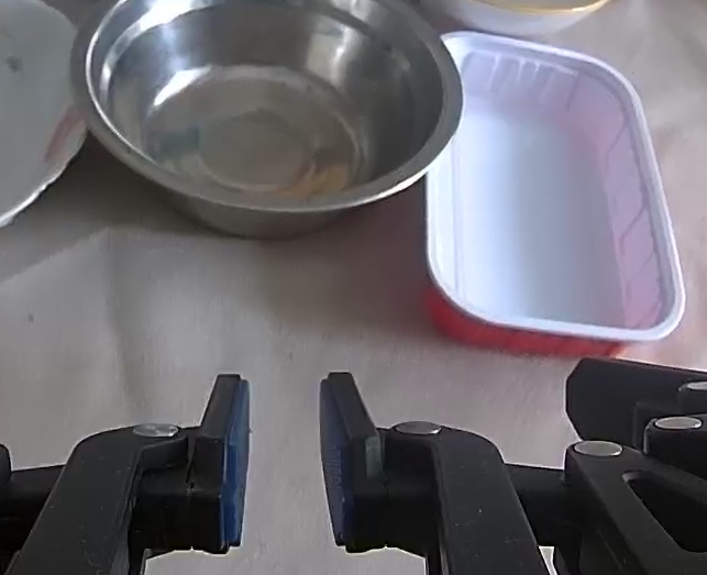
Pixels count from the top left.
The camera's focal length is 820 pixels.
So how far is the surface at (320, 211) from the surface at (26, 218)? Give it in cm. They're about 13.1 centimetres apart.
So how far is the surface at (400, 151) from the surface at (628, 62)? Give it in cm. They're about 21.8 centimetres apart.
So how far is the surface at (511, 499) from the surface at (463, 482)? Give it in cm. They're about 0.7 centimetres apart.
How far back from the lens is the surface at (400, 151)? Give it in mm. That's 355 millimetres.
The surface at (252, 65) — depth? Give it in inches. About 15.9 inches.
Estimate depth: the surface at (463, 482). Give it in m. 0.093 metres, roughly.
